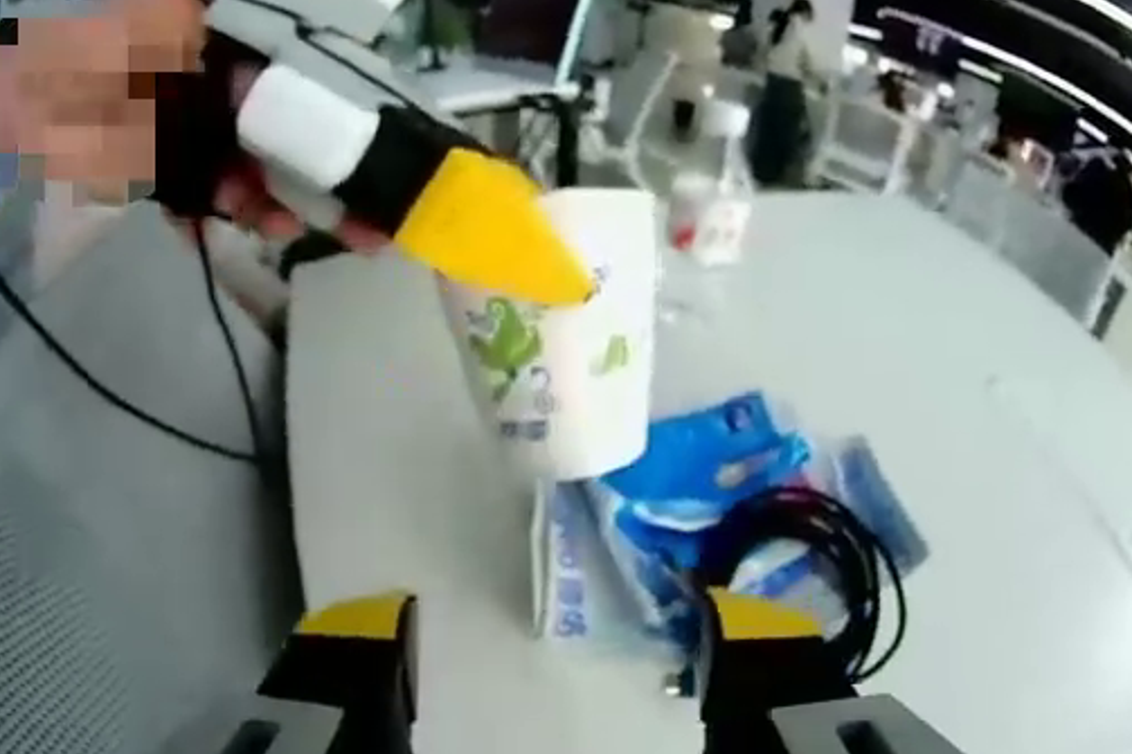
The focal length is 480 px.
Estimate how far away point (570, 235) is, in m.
0.117
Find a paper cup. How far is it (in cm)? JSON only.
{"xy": [556, 379], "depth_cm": 12.5}
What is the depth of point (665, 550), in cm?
19.7
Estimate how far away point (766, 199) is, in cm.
62.1
